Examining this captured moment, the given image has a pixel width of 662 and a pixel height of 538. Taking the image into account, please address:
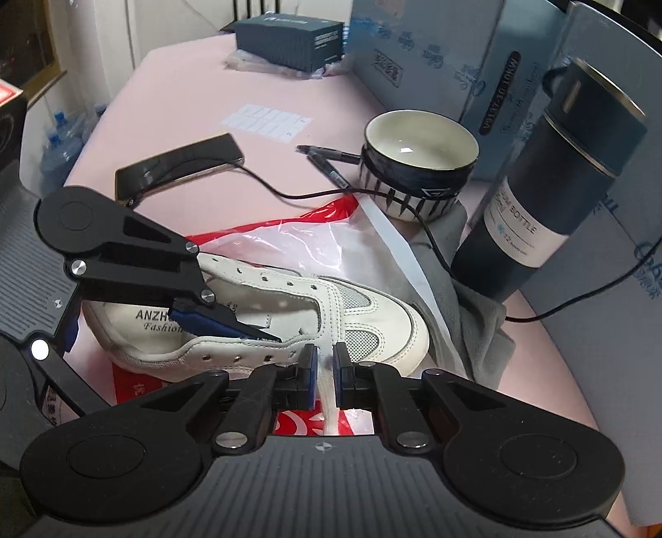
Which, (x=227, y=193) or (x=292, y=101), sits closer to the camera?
(x=227, y=193)

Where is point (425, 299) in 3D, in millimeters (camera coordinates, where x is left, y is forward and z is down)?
(-76, 216, 16)

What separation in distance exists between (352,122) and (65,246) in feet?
1.391

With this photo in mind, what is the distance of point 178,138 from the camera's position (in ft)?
1.215

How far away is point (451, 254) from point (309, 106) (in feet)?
1.125

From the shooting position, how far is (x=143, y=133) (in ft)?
1.237

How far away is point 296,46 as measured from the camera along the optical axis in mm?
471

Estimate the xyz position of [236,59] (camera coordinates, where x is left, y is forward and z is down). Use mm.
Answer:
(178, 520, -459)

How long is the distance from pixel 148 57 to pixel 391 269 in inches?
36.42

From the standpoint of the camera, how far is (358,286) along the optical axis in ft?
0.687

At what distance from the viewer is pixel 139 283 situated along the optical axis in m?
0.116

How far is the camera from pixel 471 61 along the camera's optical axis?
24.4 centimetres

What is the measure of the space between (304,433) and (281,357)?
72 millimetres

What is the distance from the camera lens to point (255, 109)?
0.427 m

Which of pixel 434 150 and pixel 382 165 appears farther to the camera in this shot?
pixel 434 150

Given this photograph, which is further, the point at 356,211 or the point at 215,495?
the point at 356,211

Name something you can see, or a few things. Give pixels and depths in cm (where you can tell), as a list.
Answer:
- red-and-clear plastic bag [297,240]
- pink worktop [173,103]: 43.4 cm

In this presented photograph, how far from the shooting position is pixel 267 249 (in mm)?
257
